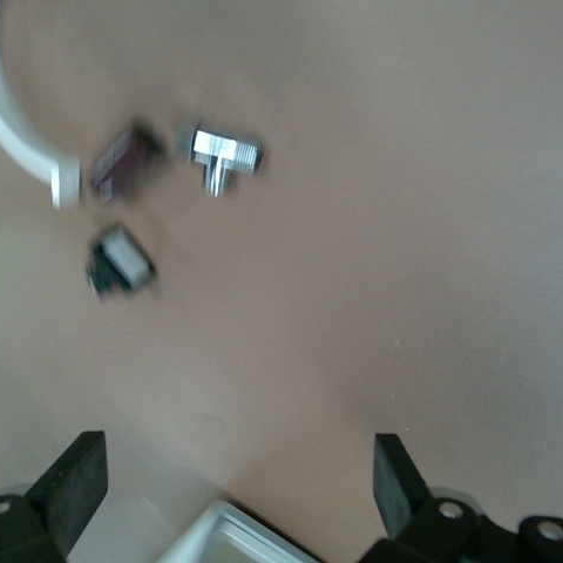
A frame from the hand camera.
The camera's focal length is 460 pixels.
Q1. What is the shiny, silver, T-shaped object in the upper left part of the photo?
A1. It appears to be a metal fitting or connector.

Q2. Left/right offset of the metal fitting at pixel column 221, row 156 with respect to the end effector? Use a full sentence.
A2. The side-to-side move that centers the gripper on the metal fitting at pixel column 221, row 156 is 22 mm to the left.

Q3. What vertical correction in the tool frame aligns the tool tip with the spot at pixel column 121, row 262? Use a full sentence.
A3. Viewed through the wrist-mounted camera, the spot at pixel column 121, row 262 is displaced vertically from the gripper's boresight by 64 mm up.

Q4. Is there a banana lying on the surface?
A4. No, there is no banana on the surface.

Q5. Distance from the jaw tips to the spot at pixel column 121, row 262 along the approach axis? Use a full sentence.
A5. The forward offset of the spot at pixel column 121, row 262 from the gripper's fingertips along the approach axis is 201 mm.

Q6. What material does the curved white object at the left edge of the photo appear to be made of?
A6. The curved white object appears to be made of plastic.

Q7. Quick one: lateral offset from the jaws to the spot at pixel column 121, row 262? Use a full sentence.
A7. Relative to the jaws, the side-to-side position of the spot at pixel column 121, row 262 is 106 mm to the left.

